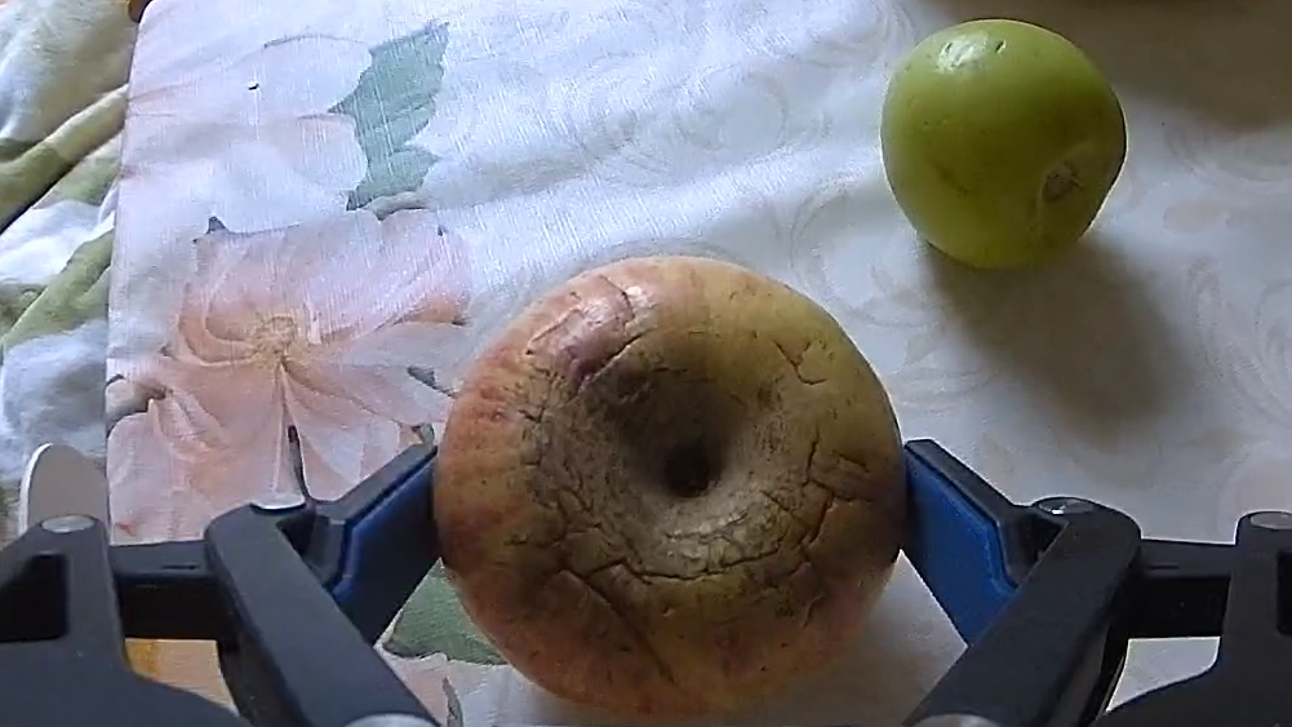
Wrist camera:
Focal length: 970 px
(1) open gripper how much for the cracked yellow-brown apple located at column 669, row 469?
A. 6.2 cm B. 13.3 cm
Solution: A
